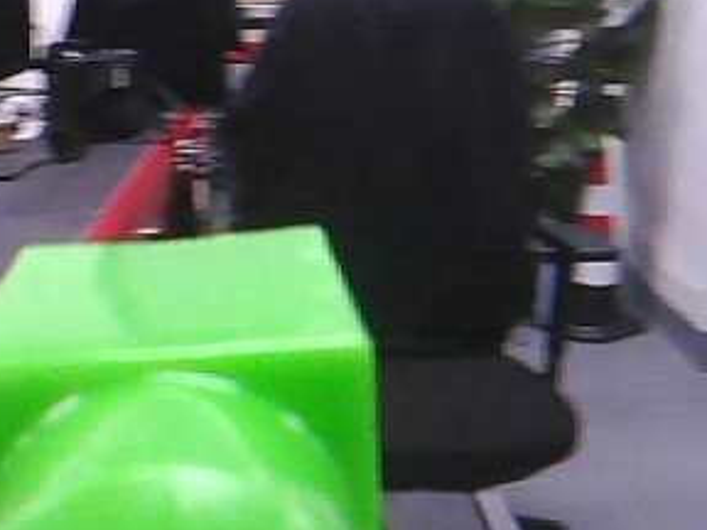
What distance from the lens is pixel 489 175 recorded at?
216.8cm

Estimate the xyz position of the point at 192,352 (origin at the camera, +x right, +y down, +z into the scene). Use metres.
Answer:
(-0.012, 0.007, 0.093)

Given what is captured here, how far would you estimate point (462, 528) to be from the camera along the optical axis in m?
0.11

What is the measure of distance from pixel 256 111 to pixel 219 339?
2029mm

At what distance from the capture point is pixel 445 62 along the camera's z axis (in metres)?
2.13

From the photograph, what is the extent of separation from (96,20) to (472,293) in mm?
986

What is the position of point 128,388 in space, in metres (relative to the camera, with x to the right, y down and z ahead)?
(-0.017, 0.009, 0.091)

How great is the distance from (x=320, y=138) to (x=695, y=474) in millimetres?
1085

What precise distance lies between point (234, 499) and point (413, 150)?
2064mm

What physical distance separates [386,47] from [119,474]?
6.794 ft

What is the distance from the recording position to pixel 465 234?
2160mm

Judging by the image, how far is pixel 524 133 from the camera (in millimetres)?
2189

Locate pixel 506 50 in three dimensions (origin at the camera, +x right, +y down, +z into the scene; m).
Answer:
(0.260, -0.371, 2.155)

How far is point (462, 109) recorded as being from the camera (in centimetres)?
214.6

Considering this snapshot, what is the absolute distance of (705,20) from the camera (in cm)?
305.5

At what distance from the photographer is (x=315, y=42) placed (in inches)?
82.41

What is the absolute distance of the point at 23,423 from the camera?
0.301 ft
